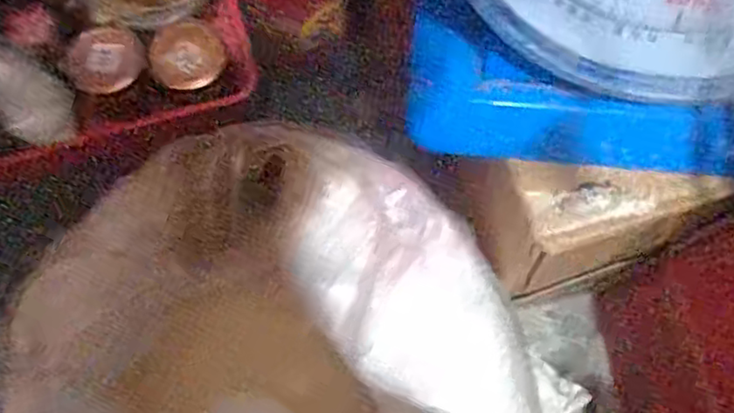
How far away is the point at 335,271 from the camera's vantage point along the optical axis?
0.380 metres

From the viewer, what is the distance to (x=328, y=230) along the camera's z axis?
1.227 ft

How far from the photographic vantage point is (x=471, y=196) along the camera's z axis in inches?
16.98

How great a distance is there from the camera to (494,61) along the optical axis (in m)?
0.301

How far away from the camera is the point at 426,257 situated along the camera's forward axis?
373 millimetres

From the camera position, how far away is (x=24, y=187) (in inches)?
23.51

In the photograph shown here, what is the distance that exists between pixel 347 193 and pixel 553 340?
330 millimetres

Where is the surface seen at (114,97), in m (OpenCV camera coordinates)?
(-0.182, -0.079, 0.502)

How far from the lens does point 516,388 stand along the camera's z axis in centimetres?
38.3

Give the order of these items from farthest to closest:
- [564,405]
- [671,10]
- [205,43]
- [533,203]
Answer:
[205,43] → [564,405] → [533,203] → [671,10]

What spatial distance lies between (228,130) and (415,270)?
8.78 inches

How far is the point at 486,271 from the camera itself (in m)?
0.382

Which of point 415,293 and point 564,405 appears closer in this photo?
point 415,293

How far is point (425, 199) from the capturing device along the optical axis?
1.184 ft

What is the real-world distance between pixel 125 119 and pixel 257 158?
10.2 cm

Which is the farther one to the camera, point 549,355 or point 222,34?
point 549,355

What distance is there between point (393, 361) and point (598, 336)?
0.960 feet

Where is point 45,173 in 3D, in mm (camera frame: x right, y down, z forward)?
(-281, -29, 605)

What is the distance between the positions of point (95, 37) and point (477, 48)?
0.365 meters

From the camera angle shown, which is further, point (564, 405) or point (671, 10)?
point (564, 405)

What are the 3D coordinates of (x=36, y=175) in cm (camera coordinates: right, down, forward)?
(-28.5, -2.7, 59.6)

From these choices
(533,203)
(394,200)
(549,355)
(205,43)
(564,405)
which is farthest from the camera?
(549,355)

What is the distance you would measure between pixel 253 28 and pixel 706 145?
0.353 m
